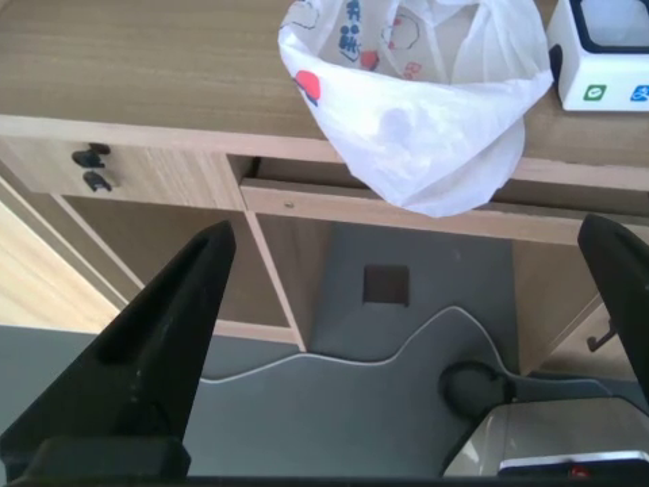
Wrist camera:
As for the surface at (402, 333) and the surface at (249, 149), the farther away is the surface at (402, 333).
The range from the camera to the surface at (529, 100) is 15.0 inches.
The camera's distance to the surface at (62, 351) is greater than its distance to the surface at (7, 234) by 16.1 inches.
